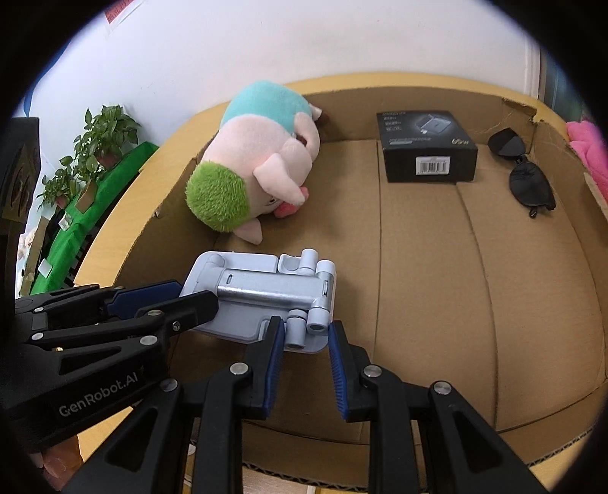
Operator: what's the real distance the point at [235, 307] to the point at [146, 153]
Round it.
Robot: About 120 centimetres.
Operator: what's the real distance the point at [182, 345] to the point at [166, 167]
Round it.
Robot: About 46 centimetres.
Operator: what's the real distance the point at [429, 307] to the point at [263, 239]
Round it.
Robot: About 16 centimetres.
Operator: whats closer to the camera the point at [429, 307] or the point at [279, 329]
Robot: The point at [279, 329].
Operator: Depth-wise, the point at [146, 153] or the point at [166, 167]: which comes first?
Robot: The point at [166, 167].
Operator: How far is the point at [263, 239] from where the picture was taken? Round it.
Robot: About 22 centimetres.
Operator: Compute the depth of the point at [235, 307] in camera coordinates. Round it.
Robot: About 14 centimetres.
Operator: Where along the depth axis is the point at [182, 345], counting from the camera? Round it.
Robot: About 18 centimetres.
